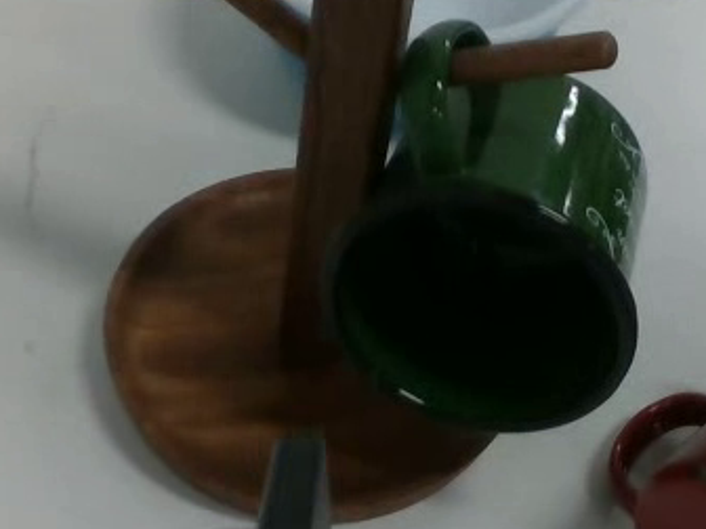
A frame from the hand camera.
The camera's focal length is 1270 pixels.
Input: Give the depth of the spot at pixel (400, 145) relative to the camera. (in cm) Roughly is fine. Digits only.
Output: 36
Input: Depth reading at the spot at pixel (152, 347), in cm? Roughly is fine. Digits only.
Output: 43
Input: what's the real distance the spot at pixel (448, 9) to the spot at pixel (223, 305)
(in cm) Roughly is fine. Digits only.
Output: 20
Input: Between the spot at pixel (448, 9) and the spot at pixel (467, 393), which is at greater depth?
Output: spot at pixel (448, 9)
